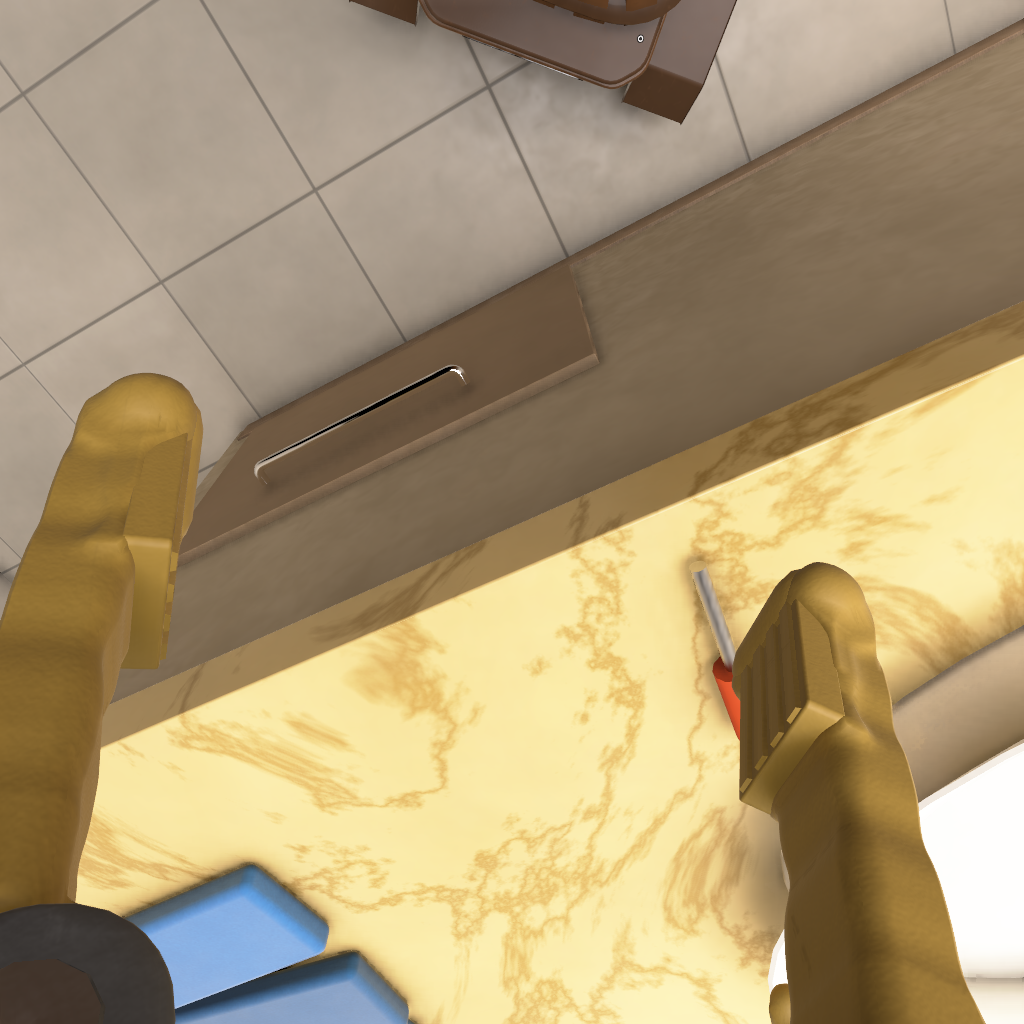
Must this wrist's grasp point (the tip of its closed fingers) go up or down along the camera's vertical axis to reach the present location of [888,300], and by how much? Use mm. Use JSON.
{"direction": "up", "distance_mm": 168}

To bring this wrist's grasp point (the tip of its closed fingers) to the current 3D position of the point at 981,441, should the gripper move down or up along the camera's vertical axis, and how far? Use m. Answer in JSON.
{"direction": "up", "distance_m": 0.042}

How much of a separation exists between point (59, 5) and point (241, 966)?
1.21 m

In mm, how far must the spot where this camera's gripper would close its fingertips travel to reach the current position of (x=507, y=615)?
332

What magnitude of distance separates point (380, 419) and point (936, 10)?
0.94 m

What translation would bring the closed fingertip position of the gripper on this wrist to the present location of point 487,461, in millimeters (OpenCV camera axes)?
(-19, -52, 570)

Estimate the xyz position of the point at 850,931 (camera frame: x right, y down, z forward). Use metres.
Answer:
(0.035, 0.044, 0.079)

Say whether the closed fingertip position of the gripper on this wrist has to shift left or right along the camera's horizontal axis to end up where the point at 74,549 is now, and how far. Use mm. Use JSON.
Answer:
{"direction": "left", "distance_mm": 47}

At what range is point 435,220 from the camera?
1.18 m

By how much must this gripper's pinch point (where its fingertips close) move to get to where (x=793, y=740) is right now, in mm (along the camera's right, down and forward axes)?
(43, 27, -28)

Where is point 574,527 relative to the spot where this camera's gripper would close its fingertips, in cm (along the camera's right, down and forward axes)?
(4.1, 0.4, 31.9)

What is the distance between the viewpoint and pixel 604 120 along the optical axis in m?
1.11

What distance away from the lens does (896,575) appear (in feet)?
1.47

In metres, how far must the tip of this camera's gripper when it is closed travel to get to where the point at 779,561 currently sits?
0.35

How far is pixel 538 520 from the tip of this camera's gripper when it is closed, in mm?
348

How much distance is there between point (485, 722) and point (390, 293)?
89.6 cm

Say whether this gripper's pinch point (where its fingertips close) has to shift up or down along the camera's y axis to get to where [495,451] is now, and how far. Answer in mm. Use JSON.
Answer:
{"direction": "up", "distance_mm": 62}

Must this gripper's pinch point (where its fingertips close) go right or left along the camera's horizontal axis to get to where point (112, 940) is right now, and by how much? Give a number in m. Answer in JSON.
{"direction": "left", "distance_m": 0.024}

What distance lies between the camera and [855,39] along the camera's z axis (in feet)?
3.46

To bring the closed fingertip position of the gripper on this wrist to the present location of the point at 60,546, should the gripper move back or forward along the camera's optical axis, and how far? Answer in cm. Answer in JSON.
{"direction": "back", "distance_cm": 4.9}
